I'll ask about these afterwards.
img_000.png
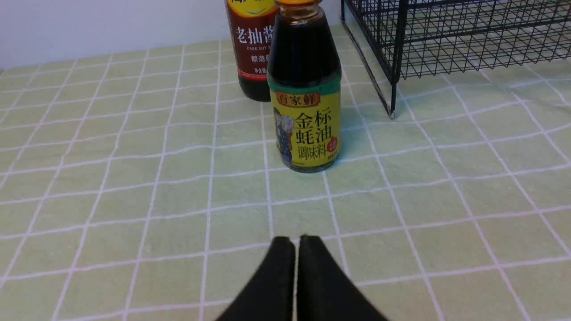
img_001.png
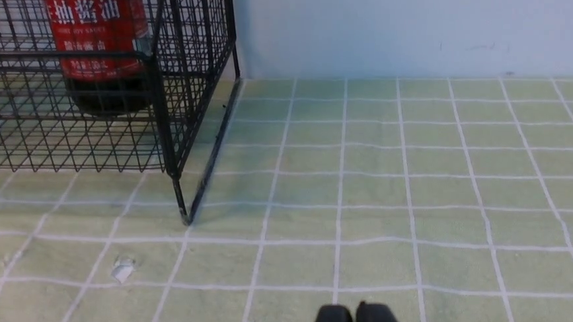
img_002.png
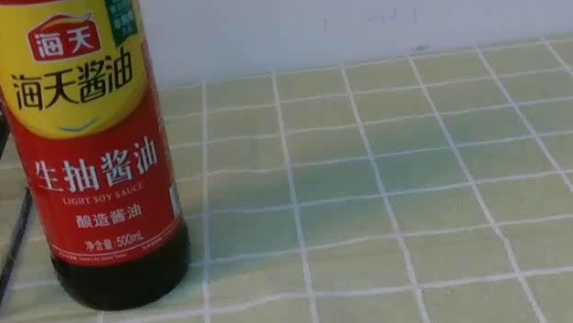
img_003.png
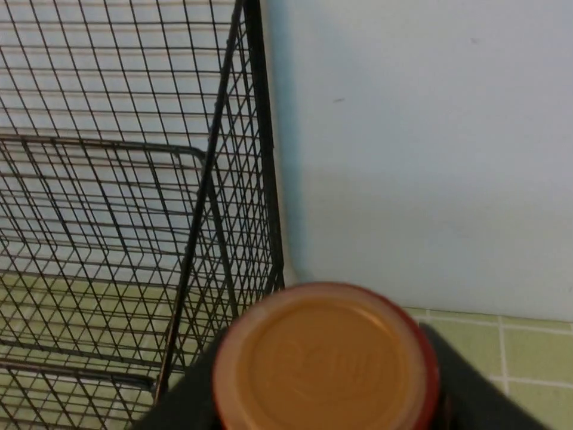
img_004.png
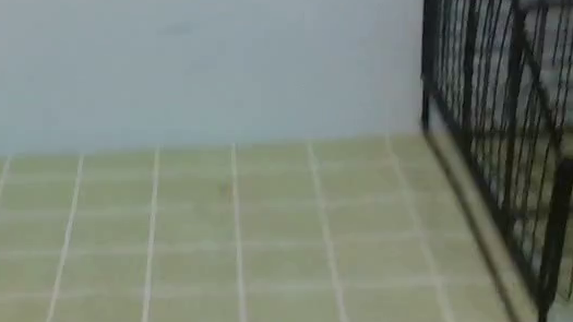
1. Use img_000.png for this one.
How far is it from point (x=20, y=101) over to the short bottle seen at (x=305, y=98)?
367 millimetres.
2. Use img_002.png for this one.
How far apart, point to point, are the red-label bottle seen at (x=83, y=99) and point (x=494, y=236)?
205 millimetres.
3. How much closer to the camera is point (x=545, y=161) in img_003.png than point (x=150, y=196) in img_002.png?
71 millimetres.
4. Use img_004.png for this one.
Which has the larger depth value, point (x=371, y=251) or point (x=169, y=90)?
Point (x=169, y=90).
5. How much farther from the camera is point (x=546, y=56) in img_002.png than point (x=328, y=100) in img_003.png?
278 millimetres.
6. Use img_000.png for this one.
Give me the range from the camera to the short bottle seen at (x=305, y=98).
287 millimetres.
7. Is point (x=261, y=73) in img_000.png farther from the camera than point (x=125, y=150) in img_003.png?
Yes.
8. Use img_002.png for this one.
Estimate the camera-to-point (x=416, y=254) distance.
393 millimetres.
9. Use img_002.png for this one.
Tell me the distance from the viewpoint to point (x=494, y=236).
397 millimetres.
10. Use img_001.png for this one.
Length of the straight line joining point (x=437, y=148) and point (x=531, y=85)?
148 millimetres.
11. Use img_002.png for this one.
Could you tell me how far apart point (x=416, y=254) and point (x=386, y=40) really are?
229 millimetres.
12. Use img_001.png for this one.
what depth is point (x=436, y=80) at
565 millimetres.
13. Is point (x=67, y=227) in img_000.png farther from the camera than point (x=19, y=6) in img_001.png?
No.
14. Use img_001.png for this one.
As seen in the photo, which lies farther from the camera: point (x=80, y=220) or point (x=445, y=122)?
Point (x=445, y=122).
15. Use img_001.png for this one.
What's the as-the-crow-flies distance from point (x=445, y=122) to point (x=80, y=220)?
292 millimetres.
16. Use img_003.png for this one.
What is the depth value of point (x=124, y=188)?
369 millimetres.
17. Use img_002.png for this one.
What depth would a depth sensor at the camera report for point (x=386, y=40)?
581 millimetres.
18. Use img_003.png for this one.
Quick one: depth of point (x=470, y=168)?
293 millimetres.
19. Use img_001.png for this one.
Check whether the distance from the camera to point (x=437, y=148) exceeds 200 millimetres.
Yes.
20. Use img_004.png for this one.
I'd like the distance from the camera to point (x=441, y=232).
535 millimetres.
